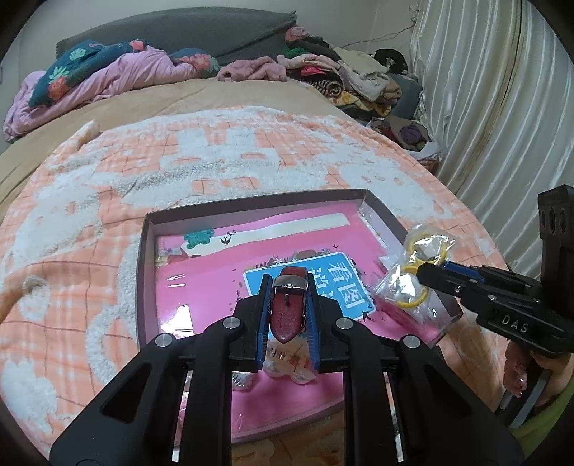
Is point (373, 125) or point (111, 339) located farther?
point (373, 125)

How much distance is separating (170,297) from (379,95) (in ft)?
5.706

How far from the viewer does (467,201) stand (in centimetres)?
115.2

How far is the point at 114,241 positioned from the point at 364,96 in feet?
5.573

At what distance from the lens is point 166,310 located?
0.175 meters

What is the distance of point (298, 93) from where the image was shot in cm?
93.1

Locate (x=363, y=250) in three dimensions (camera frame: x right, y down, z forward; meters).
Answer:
(0.100, 0.029, 0.274)

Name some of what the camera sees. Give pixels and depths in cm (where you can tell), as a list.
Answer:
- blue label (337,286): 22.6 cm
- red leather watch (288,308): 9.9 cm
- shallow box (144,272): 17.2 cm
- orange-and-white blanket (89,200)

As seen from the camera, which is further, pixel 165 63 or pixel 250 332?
pixel 165 63

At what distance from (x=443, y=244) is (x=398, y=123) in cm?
154.3

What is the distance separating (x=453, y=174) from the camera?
1.214 m

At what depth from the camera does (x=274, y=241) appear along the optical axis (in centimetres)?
25.9

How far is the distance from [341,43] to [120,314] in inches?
93.98

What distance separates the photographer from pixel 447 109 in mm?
1175

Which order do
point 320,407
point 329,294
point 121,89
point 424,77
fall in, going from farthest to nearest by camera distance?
1. point 424,77
2. point 121,89
3. point 329,294
4. point 320,407

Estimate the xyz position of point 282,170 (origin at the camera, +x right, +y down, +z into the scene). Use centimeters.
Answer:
(-0.7, -10.4, 38.2)

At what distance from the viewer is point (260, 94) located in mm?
810

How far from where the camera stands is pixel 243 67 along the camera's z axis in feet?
3.444
